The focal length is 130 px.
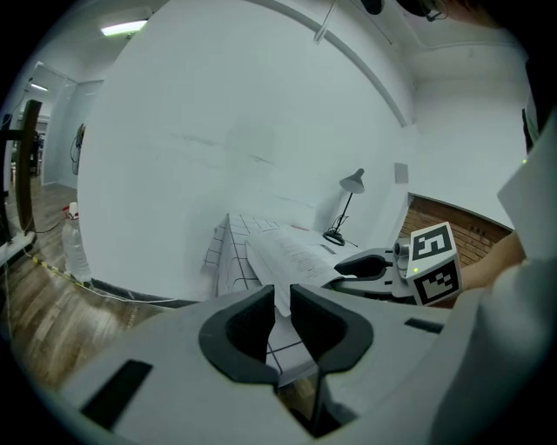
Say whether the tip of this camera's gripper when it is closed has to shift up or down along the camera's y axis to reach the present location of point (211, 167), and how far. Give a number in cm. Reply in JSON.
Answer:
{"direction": "up", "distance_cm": 30.3}

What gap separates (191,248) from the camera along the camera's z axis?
613mm

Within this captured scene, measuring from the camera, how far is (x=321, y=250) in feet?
1.759

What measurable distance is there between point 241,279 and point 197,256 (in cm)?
55.7

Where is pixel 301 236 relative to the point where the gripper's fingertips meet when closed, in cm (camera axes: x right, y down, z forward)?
(10.2, 2.1, 52.3)

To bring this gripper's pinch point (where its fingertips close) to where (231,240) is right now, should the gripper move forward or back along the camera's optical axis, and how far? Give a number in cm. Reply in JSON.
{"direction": "forward", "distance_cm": 25.9}

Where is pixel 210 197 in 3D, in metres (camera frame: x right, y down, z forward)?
(-0.327, -0.114, 0.579)

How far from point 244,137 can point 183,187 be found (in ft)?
1.209

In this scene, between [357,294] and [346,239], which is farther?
[346,239]

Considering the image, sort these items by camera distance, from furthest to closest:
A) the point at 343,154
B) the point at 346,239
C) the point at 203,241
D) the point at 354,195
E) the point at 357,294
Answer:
1. the point at 346,239
2. the point at 354,195
3. the point at 343,154
4. the point at 203,241
5. the point at 357,294

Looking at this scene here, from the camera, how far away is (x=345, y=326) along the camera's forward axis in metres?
0.047

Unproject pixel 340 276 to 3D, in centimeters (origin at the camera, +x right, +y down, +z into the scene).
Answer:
(10.6, 9.5, 20.4)

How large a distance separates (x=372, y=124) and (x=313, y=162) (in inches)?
27.97

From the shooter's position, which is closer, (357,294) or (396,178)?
(357,294)

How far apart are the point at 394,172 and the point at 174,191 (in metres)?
1.871

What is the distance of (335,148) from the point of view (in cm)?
74.2

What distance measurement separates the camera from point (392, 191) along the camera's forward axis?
1.173 meters

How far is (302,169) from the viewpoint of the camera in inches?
27.94

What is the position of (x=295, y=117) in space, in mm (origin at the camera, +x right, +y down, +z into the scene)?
(88, -556, 592)

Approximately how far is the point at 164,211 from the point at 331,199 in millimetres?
978

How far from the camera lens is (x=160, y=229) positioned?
1.721 feet

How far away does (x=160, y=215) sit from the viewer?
0.508 meters

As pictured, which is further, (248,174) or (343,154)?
(343,154)

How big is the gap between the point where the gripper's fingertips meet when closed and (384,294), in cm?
15.1

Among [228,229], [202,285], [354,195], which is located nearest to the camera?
[228,229]

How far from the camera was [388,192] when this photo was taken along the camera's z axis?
1149 millimetres

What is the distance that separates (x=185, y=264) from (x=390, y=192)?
189.6cm
